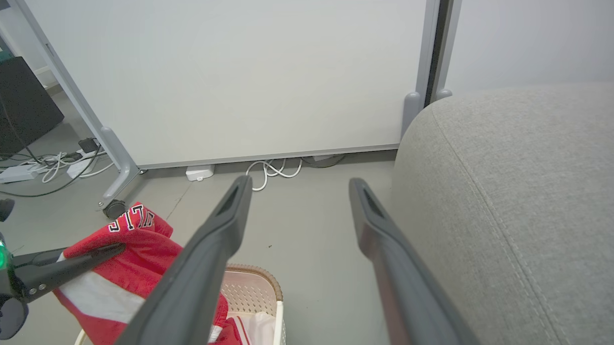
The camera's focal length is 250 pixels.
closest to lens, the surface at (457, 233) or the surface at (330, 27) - the surface at (457, 233)
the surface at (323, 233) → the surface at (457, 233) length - 41.4 cm
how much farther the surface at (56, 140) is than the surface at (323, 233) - 82.9 cm
